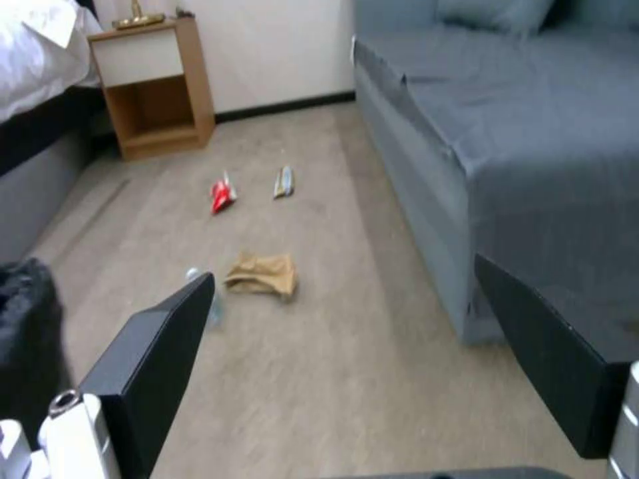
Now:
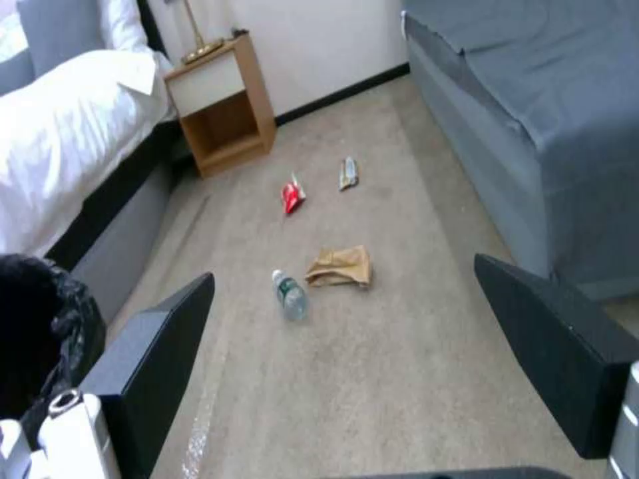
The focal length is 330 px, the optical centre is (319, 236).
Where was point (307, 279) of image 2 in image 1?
[225, 283]
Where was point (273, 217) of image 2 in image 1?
[198, 214]
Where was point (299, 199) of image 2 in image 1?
[228, 200]
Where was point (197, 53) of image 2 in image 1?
[132, 21]
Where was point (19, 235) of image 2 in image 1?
out of view
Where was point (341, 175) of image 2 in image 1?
[277, 183]
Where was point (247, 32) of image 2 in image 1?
[193, 16]
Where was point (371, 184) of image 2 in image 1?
[306, 197]
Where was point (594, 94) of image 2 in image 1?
[519, 135]
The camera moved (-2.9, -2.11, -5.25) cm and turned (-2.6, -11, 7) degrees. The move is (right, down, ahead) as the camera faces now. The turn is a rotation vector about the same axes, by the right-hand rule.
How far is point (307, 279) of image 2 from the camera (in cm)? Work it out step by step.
Match in image 1: (225, 283)
Lens distortion: small, but non-square pixels can throw off triangulation
Depth by eye ≈ 89.8 cm
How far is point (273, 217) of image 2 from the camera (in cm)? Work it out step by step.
Match in image 1: (198, 214)
Lens distortion: small
Corrected for the turn = (198, 214) rotated by (2.6, 11, -7) degrees = (263, 211)
Shift in x = 263 − 273 = -10 px
Pixels from centre = 263 − 319 = -56 px
Depth = (focal length × move right − pixels from centre × move ahead) ÷ shift = (330 × (-2.9) − (-56) × (-5.25)) ÷ (-10) = (-957 − 294) ÷ (-10) = -1251 ÷ (-10) = 125.1 cm
